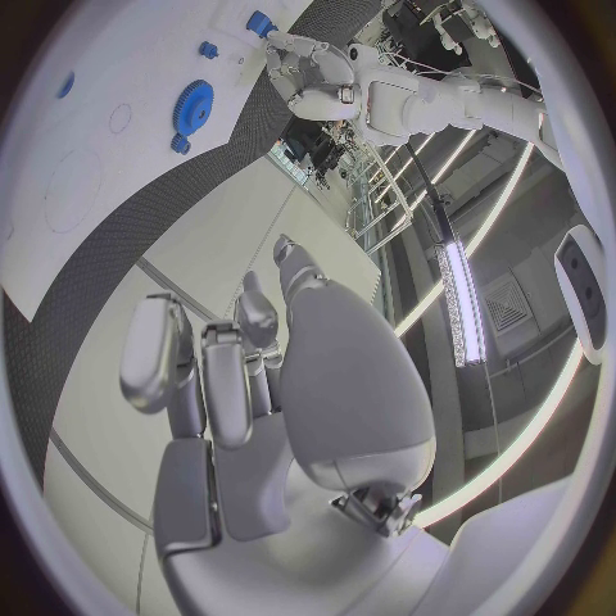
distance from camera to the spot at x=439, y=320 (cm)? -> 206.4 centimeters
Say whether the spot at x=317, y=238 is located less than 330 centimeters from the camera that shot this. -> Yes
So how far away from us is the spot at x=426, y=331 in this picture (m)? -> 2.194 meters
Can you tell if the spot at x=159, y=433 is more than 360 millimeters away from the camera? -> Yes
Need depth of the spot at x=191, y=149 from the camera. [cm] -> 19.8 centimeters
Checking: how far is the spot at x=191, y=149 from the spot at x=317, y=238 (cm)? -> 119.1 centimeters
